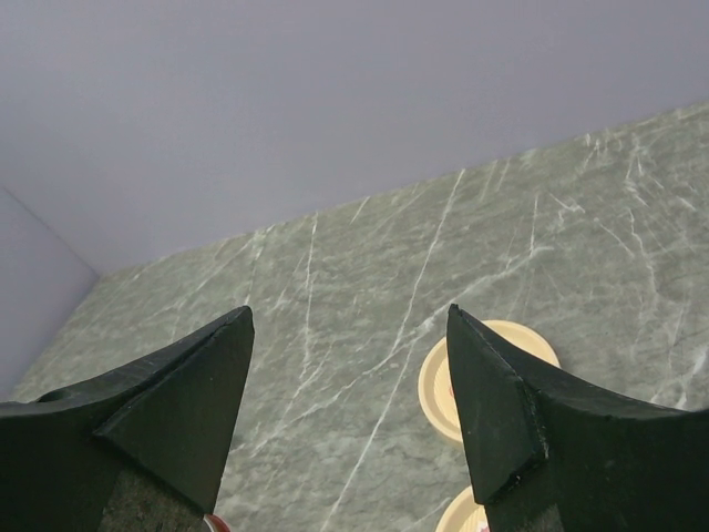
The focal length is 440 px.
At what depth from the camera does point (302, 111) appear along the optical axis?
611mm

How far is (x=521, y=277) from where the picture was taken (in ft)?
1.433

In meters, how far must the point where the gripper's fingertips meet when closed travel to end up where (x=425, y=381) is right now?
0.250

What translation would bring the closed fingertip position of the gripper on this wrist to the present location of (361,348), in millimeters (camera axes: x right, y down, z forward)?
(4, 71, 311)

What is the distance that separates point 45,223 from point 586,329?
38.34 inches

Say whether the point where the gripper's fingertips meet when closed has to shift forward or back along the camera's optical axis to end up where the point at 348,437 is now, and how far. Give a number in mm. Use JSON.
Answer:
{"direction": "forward", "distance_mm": 242}

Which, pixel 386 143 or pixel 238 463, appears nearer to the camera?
pixel 238 463

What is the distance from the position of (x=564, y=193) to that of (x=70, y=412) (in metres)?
0.524

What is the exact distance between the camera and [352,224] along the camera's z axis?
2.102 ft

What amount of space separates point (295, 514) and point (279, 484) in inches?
1.32

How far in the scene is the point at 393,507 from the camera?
0.331 meters

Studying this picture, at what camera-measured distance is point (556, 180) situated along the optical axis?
0.519 metres

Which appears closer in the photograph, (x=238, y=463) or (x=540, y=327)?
(x=540, y=327)

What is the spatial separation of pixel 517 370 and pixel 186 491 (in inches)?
3.00

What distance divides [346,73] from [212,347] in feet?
1.736

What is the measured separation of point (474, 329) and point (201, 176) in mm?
692

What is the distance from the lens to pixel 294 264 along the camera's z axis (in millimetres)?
631

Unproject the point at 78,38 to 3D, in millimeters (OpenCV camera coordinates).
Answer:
(-394, -312, 596)

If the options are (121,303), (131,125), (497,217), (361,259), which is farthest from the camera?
(121,303)

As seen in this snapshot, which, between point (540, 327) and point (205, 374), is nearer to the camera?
point (205, 374)

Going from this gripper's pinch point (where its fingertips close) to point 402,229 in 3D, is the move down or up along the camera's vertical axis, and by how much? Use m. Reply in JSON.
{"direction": "up", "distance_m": 0.063}

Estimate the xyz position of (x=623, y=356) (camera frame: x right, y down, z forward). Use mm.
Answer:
(204, 72, 338)

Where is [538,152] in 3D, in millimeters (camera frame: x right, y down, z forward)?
(232, -147, 573)

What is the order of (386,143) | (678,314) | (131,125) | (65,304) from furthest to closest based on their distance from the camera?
(65,304) > (131,125) > (386,143) > (678,314)

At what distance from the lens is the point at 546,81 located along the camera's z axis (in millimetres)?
528

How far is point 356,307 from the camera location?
50.9cm

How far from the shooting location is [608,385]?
327 millimetres
